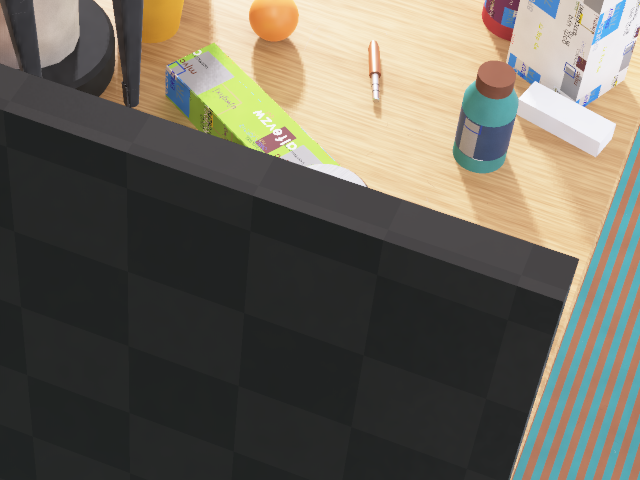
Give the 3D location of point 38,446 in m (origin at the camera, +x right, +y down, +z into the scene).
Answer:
(-0.125, 0.092, 0.753)

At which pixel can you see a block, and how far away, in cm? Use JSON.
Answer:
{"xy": [565, 119], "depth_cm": 140.1}

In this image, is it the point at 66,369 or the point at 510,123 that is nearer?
the point at 66,369

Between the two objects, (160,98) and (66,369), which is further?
(160,98)

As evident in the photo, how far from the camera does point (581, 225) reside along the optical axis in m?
1.35

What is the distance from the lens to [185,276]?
62.1 cm

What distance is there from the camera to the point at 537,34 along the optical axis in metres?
1.41

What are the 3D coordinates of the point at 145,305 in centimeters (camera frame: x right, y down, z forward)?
(-6.6, 2.5, 64.4)

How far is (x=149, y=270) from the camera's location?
0.63 meters

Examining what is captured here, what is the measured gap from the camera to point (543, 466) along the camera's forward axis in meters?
2.28

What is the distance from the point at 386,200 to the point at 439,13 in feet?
3.09

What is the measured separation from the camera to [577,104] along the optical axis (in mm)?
1413

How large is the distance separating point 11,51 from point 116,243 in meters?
0.76

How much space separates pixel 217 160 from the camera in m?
0.58

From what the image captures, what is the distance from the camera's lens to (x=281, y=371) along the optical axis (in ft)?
2.11

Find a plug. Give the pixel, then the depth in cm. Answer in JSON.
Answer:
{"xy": [374, 69], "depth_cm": 143.2}

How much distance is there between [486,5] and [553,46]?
0.337 ft

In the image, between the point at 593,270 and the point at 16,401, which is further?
the point at 593,270

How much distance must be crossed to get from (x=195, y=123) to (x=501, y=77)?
253mm
